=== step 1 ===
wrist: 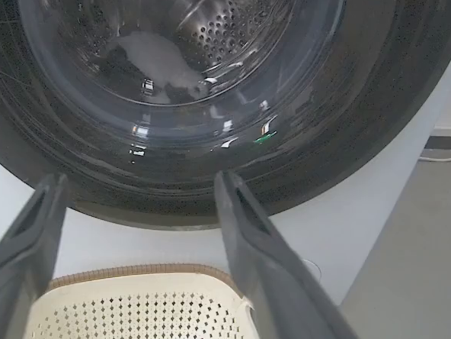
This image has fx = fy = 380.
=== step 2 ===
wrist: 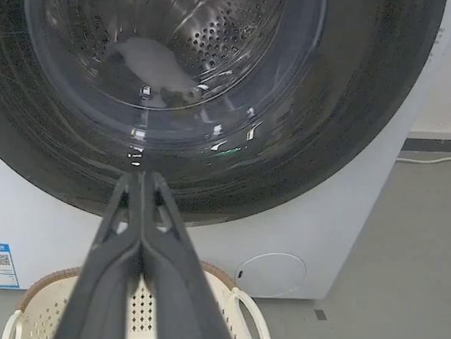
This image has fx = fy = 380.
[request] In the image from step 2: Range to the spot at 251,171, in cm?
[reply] The spot at 251,171 sits 44.6 cm from the camera.
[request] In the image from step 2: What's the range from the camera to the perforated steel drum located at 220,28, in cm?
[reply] The image puts the perforated steel drum located at 220,28 at a depth of 43.2 cm.
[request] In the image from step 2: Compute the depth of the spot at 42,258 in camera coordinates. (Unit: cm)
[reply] The image puts the spot at 42,258 at a depth of 54.2 cm.
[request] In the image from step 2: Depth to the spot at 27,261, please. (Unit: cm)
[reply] The depth of the spot at 27,261 is 54.1 cm.
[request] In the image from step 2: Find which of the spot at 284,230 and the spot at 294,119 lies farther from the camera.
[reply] Seen from the camera, of the spot at 284,230 and the spot at 294,119 the further one is the spot at 284,230.
